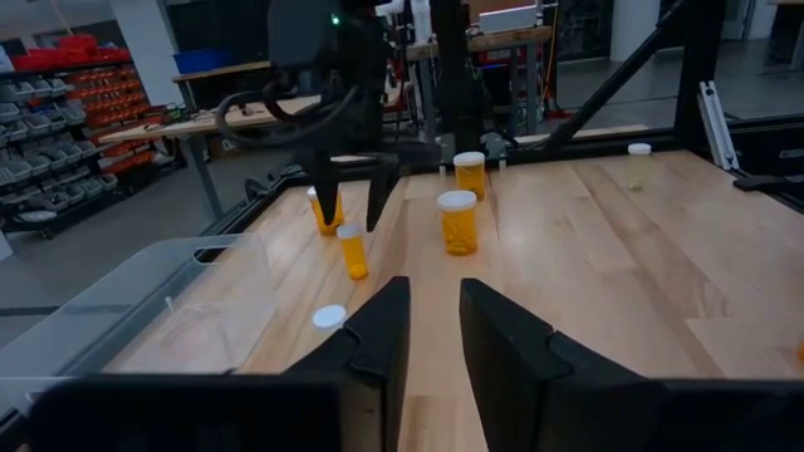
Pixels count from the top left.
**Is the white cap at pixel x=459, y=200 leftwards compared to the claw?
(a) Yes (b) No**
b

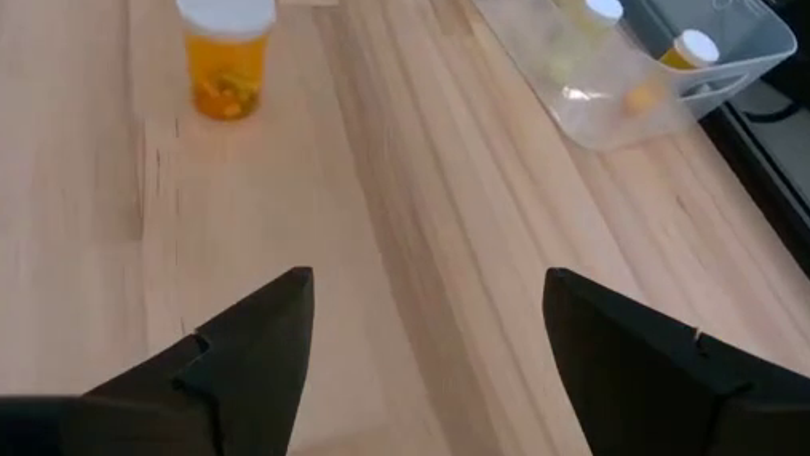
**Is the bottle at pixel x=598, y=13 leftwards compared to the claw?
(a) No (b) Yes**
a

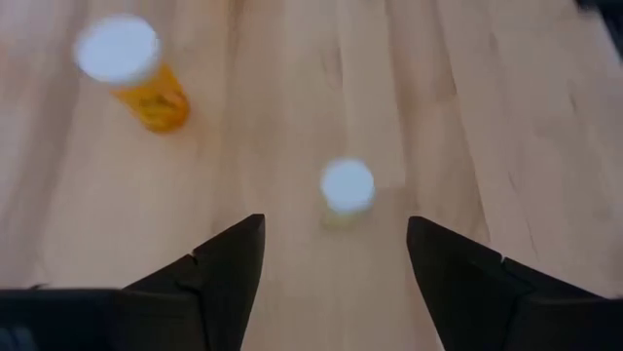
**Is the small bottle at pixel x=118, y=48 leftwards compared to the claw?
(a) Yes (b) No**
a

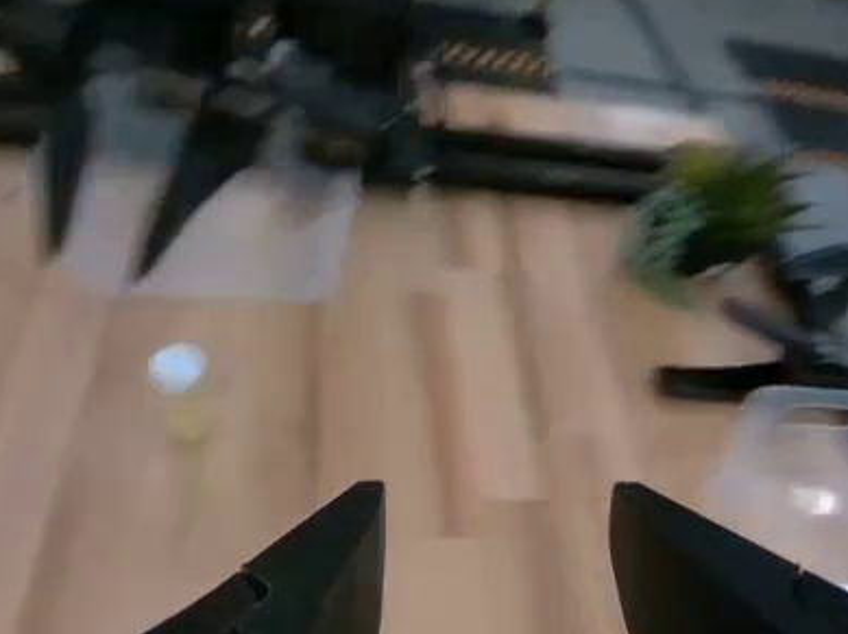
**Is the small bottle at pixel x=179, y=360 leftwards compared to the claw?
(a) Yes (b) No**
a

